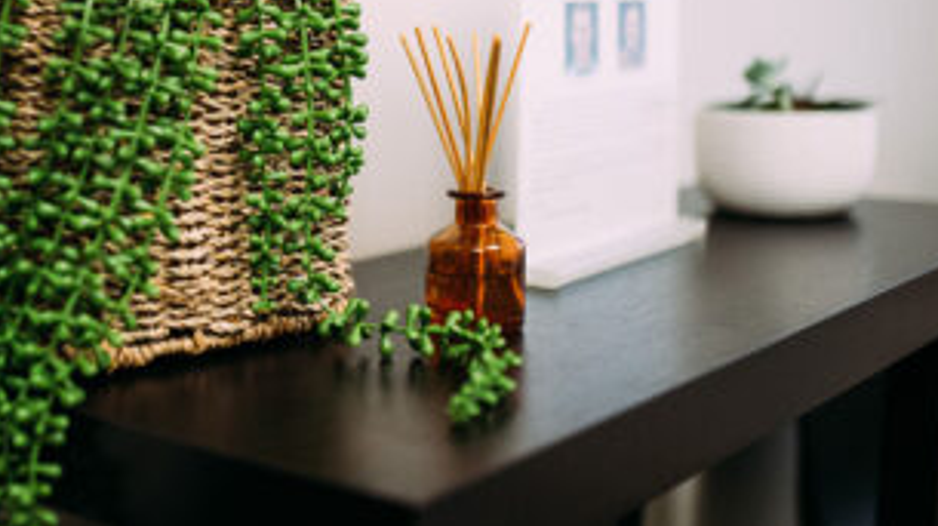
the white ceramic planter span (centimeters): 13
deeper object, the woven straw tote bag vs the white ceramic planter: white ceramic planter
